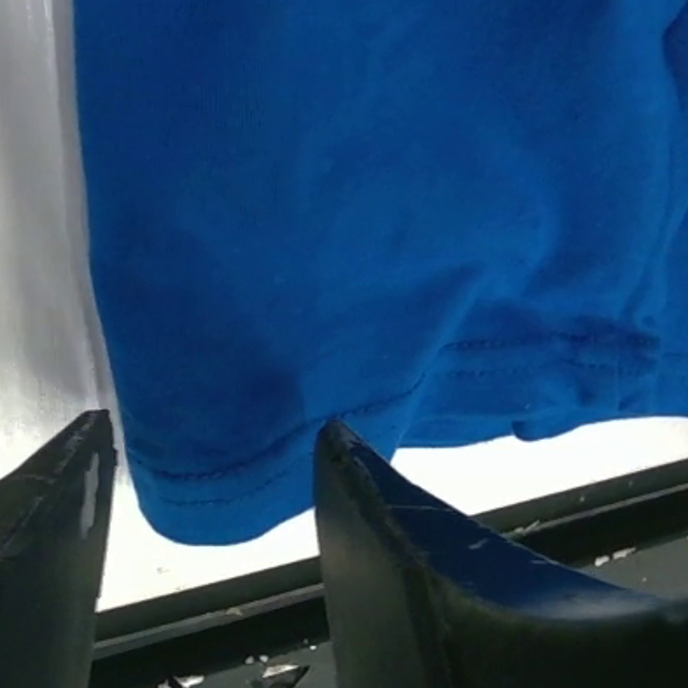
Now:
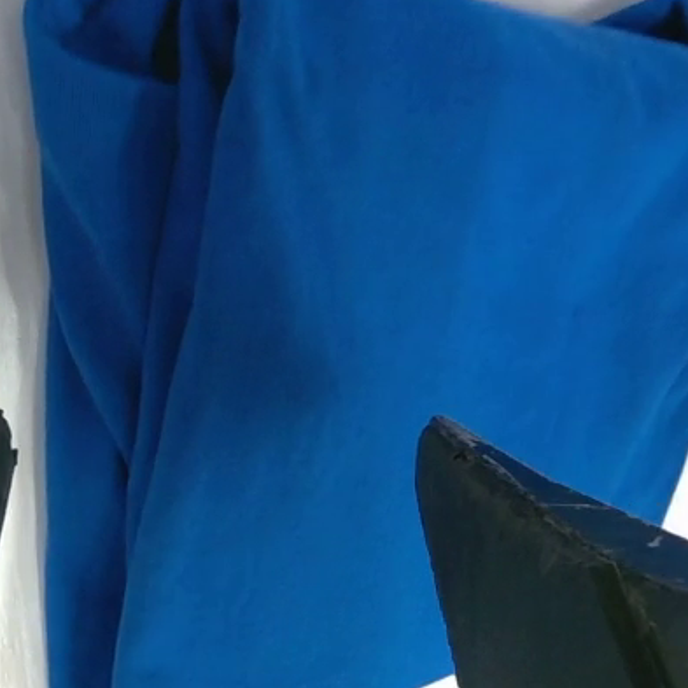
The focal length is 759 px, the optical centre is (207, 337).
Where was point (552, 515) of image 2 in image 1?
on the gripper
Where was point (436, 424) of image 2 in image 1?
on the gripper
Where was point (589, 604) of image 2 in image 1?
on the gripper
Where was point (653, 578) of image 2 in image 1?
on the gripper
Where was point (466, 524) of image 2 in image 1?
on the gripper
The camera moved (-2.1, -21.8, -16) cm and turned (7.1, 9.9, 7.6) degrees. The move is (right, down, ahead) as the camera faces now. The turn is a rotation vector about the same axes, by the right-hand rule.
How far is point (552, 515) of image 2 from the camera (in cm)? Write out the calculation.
Same point in image 1: it moves with the camera, so can't triangulate
Depth by eye ≈ 9.4 cm
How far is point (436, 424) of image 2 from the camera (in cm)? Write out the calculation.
Same point in image 1: it moves with the camera, so can't triangulate
Depth by eye ≈ 14.0 cm
